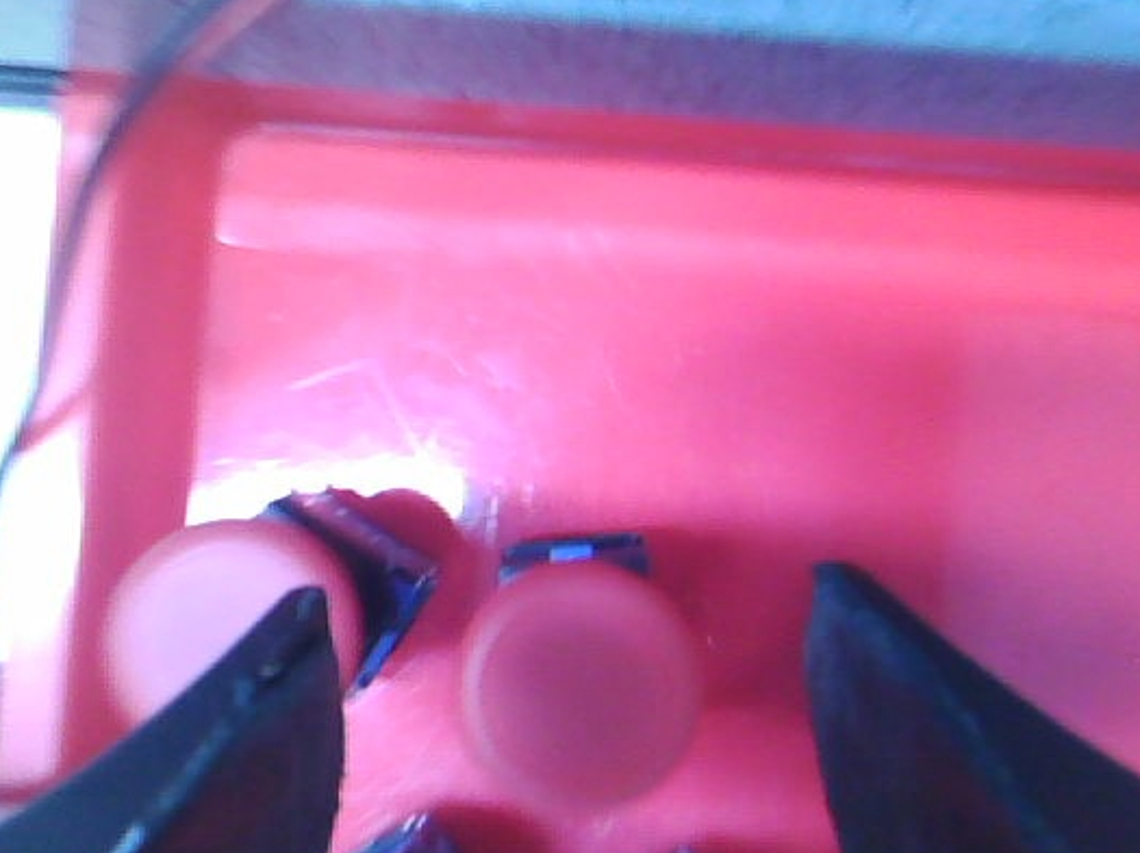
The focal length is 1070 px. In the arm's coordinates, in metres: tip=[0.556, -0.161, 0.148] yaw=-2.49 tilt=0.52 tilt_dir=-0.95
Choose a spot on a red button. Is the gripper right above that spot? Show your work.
Red button: pixel (580, 658)
Going straight down, the gripper lands at: (581, 626)
Gap right in the picture ≈ 0.000 m
Gap up in the picture ≈ -0.005 m
Picture right, in the arm's axes = (cos(yaw), sin(yaw)) = (cos(-2.49), sin(-2.49)) = (-0.795, -0.606)
Picture up, in the arm's axes = (-sin(yaw), cos(yaw)) = (0.606, -0.795)
Move = gap right × picture right + gap up × picture up = 0.000 × (-0.795, -0.606) + (-0.005) × (0.606, -0.795) = (-0.003, 0.004) m
Goal = tip + move = (0.556, -0.161) + (-0.003, 0.004) = (0.553, -0.157) m
Length of the move = √((-0.003)² + 0.004²) = 0.005 m
Lined up (within 0.02 m)? 0.005 < 0.02, so yes
